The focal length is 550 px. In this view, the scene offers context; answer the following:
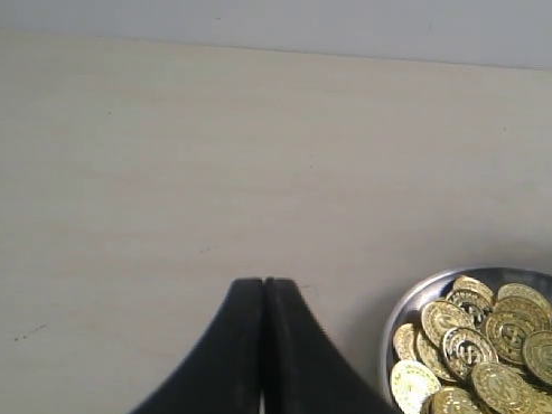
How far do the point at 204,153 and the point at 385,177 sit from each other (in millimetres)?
159

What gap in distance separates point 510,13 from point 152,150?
0.458 meters

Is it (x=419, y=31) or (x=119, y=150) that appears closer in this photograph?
(x=119, y=150)

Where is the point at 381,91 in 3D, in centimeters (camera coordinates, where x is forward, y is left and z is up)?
(61.0, -11.7, 12.9)

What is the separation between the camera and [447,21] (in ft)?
2.147

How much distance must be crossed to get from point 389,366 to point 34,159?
1.051 ft

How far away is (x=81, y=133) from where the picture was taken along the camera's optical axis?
19.14 inches

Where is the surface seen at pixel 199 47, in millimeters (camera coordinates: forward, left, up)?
(659, 93, 194)

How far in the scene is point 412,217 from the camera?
438 millimetres

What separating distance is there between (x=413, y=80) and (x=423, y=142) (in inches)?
5.59

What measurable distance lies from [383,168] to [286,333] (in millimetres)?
412

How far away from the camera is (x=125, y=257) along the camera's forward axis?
37.3 cm

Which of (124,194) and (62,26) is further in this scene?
(62,26)

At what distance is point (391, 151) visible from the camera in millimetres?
513

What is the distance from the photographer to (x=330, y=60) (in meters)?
0.663

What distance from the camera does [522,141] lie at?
0.549 metres

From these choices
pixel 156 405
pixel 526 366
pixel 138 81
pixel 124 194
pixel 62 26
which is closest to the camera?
pixel 156 405

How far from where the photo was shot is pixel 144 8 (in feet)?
2.053

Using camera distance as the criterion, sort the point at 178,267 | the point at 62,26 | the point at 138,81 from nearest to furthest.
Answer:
the point at 178,267 < the point at 138,81 < the point at 62,26

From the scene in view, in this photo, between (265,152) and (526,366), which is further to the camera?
(265,152)

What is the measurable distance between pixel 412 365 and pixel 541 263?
157mm

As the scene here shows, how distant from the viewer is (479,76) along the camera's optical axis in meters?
0.665

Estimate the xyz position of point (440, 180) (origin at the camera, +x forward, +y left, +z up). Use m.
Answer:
(0.482, -0.143, 0.023)
